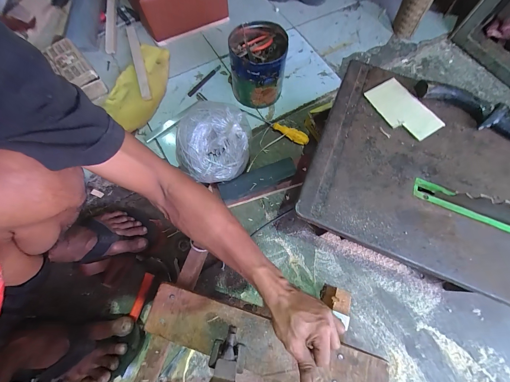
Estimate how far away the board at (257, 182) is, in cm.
55.2
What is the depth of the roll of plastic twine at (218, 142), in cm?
49.0
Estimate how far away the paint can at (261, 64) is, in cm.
62.6
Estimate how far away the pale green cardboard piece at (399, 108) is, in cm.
38.7
